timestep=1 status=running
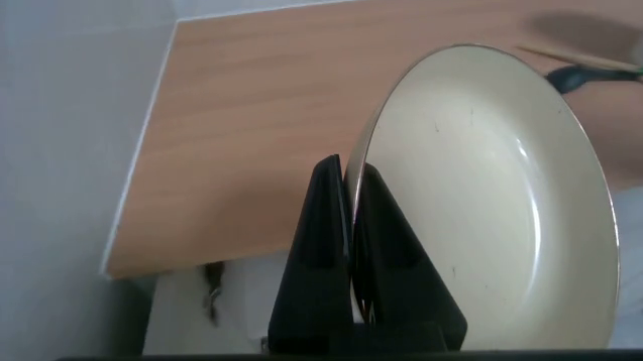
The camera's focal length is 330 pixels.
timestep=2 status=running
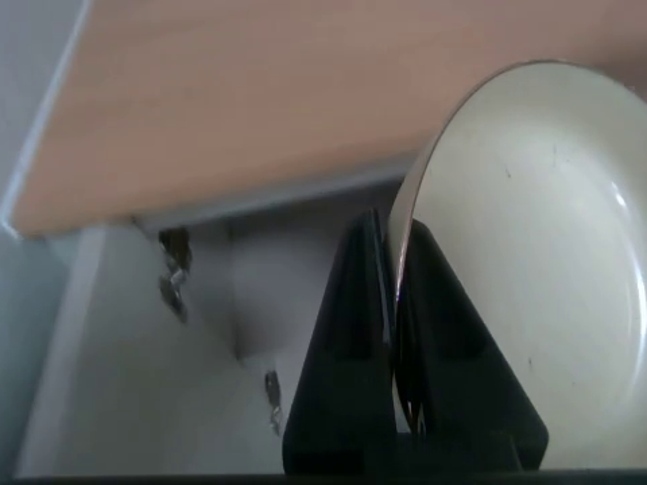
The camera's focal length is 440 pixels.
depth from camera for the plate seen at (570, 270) 15.9 cm.
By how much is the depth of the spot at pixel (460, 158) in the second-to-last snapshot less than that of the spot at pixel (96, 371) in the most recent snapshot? 11.9 cm.
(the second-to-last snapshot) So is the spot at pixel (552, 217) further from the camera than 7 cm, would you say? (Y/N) Y.
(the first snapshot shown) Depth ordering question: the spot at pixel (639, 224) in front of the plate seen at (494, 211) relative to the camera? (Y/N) N.
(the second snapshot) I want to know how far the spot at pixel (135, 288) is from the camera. 35.1 cm.
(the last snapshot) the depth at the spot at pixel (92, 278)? 30.6 cm.
